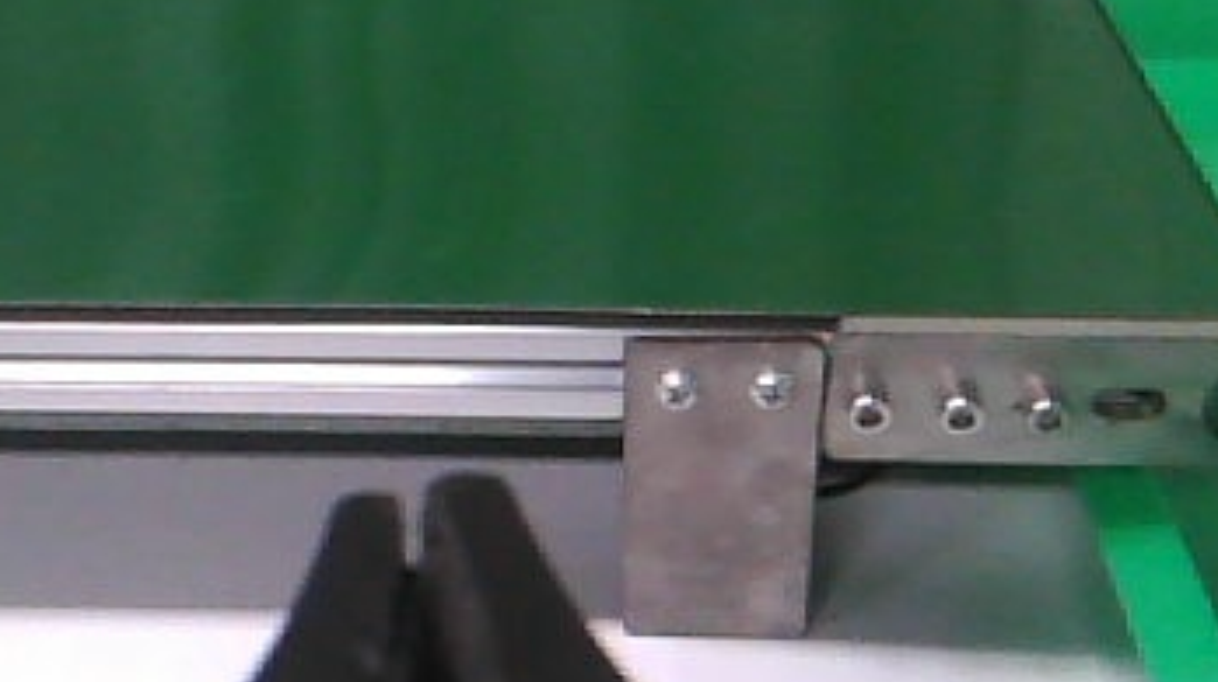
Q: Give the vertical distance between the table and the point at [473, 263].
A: about 7.0 cm
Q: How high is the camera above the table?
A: about 25.0 cm
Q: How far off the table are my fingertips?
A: about 16.1 cm
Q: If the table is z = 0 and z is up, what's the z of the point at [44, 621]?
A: about 0.0 cm
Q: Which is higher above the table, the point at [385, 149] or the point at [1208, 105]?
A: the point at [385, 149]
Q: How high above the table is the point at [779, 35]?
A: about 7.0 cm
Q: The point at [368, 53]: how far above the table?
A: about 7.0 cm
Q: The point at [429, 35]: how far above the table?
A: about 7.0 cm
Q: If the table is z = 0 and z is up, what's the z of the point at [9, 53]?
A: about 7.0 cm
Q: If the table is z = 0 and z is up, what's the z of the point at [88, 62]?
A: about 7.0 cm
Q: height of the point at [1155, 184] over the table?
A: about 7.1 cm
